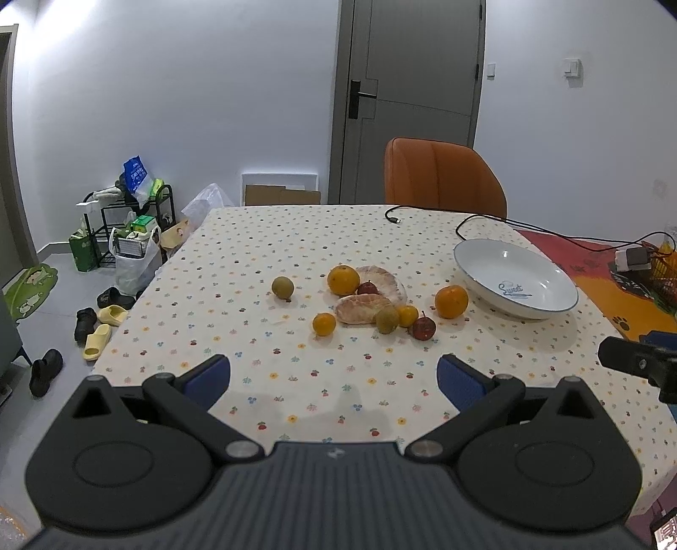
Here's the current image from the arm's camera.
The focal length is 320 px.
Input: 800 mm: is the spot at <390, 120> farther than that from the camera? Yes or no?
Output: Yes
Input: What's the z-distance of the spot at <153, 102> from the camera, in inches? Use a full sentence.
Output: In this image, the depth of the spot at <153, 102> is roughly 56.5 in.
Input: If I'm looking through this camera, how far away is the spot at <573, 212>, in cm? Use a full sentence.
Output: The spot at <573, 212> appears at a camera distance of 95.9 cm.
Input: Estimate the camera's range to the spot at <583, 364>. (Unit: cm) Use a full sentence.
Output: The spot at <583, 364> has a depth from the camera of 28.9 cm.
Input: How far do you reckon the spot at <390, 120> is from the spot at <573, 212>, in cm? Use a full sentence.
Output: distance from the spot at <390, 120> to the spot at <573, 212> is roughly 114.1 cm
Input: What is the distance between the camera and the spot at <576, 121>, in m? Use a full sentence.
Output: Relative to the camera, the spot at <576, 121> sits at a depth of 0.844 m.
